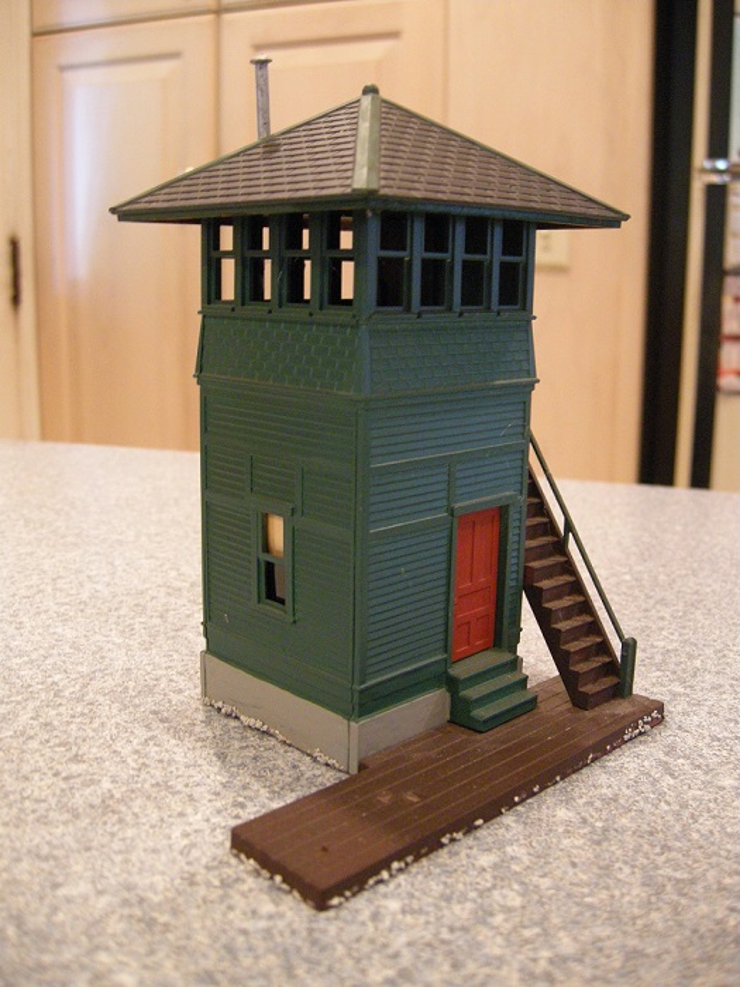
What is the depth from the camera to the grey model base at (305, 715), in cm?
17.8
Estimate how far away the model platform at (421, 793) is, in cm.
15.4
